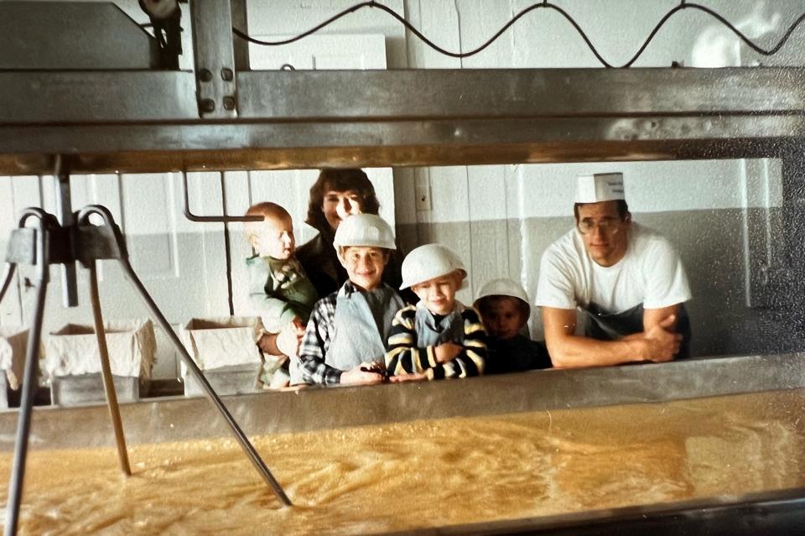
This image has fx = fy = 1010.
> Straight-line distance, the metal rod at 186,356 to the man's white cap at 599,188, in m?
About 1.91 meters.
> Checking: how far is the metal rod at 186,356 from my camera right now, in m?
About 2.23 meters.
> How far from the camera would you say the point at 324,114 is, in m?
About 2.09 meters.
> Depth estimate for the man's white cap, please. Give it in m.
About 3.65 meters.
> The point at 587,210 is how far from the camera, in m?
About 3.62 meters.
> i need the depth for the eyeglasses
Give it in m.
About 3.54 meters.
> Tell me the distance from the viewpoint to the point at 303,299. Give it in m.
About 3.33 meters.
